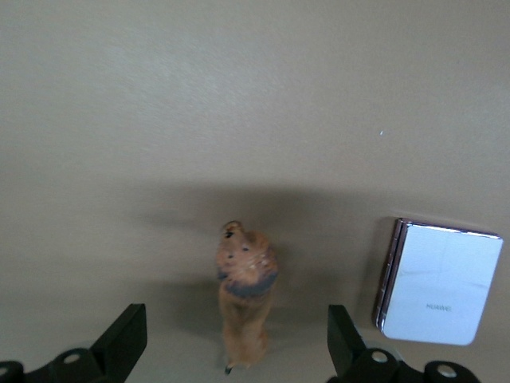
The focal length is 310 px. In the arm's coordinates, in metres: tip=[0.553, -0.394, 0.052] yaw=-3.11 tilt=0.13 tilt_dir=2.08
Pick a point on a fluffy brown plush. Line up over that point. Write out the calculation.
Fluffy brown plush: at (245, 255)
Spot straight below the gripper: (238, 311)
Gap right in the image ≈ 0.004 m
Gap up in the image ≈ 0.034 m
Image right, in the arm's axes = (cos(yaw), sin(yaw)) = (cos(-3.11), sin(-3.11)) = (-1.000, -0.032)
Image up, in the arm's axes = (-sin(yaw), cos(yaw)) = (0.032, -1.000)
Move = gap right × image right + gap up × image up = 0.004 × (-1.000, -0.032) + 0.034 × (0.032, -1.000) = (-0.003, -0.034) m
Goal = tip + move = (0.553, -0.394) + (-0.003, -0.034) = (0.550, -0.428) m
Distance to move = √((-0.003)² + (-0.034)²) = 0.034 m
Already lined up (within 0.02 m)? 0.034 ≥ 0.02, so no
